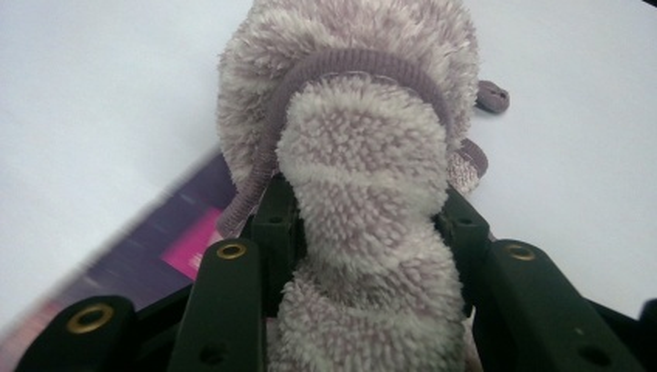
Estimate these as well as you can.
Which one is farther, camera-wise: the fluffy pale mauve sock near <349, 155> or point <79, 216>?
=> point <79, 216>
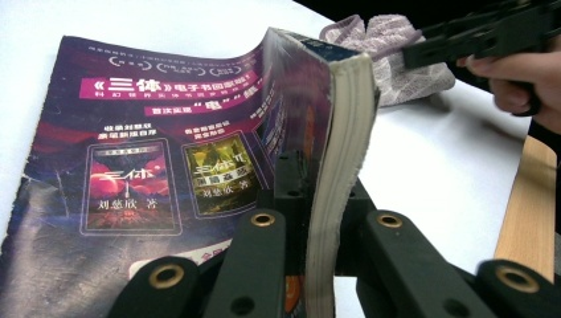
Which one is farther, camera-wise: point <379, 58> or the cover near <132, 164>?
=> point <379, 58>
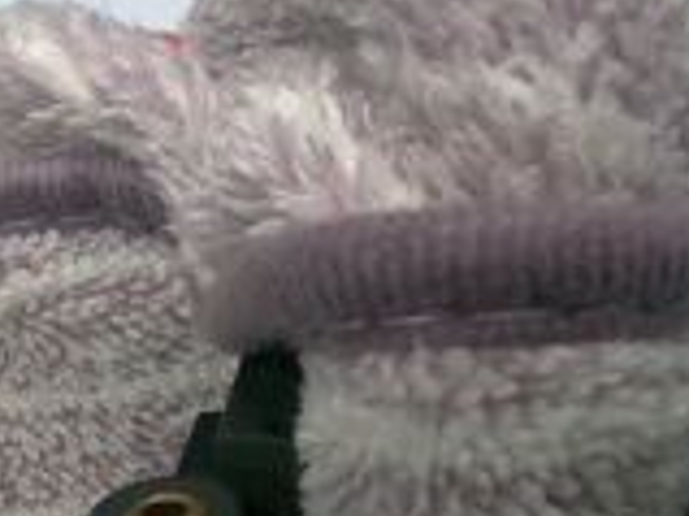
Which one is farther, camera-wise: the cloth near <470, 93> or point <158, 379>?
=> point <158, 379>
